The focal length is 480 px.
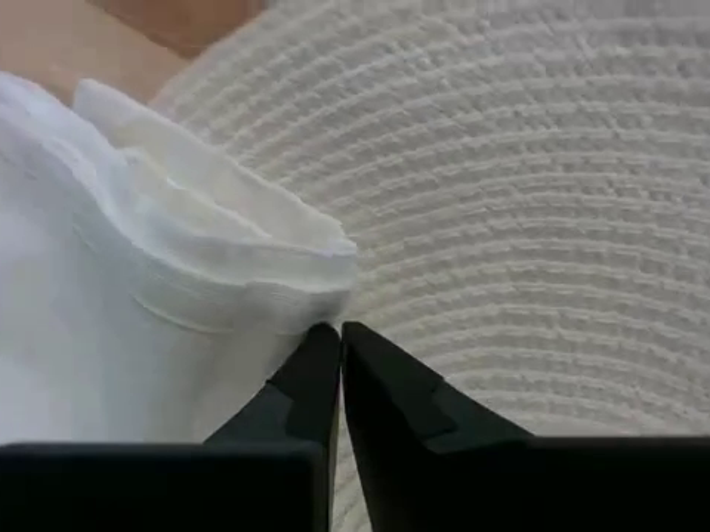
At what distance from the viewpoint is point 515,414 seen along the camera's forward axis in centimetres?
13.1

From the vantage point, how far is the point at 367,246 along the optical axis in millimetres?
129

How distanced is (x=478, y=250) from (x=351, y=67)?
0.183 ft

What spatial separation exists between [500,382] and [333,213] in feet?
0.204

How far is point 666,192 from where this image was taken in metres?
0.115

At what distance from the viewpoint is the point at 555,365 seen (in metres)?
0.126

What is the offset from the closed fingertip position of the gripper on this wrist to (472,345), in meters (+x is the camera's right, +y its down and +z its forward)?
(0.031, 0.003, 0.019)

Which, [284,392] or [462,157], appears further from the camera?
[462,157]

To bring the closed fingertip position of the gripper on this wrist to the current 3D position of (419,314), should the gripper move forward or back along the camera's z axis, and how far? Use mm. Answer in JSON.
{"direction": "forward", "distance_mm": 20}

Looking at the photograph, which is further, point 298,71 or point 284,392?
point 298,71

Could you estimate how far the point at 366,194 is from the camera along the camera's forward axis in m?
0.127

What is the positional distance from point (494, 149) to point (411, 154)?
0.77 inches

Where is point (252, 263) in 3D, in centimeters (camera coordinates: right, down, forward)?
(-2.7, -0.1, 12.2)

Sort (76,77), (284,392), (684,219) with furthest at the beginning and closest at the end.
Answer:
(76,77) > (684,219) > (284,392)

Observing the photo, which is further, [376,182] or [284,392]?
[376,182]

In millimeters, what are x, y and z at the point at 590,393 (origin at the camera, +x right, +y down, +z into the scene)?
(58, 32, 126)

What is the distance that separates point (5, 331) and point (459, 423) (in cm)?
14.1

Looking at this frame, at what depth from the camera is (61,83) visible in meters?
0.136

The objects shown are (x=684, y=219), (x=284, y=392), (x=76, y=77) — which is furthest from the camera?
(x=76, y=77)

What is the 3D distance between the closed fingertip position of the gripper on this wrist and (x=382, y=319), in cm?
2.4

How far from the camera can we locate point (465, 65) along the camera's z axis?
0.381ft

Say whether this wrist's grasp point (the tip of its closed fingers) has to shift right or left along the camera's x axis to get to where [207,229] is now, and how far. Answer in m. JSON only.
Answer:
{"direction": "left", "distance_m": 0.038}

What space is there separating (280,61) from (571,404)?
4.52 inches

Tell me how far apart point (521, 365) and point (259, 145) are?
90 millimetres

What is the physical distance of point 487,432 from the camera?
2.45 inches

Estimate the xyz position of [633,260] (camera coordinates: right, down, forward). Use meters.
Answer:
(0.064, -0.001, 0.118)

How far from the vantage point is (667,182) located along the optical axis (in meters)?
0.114
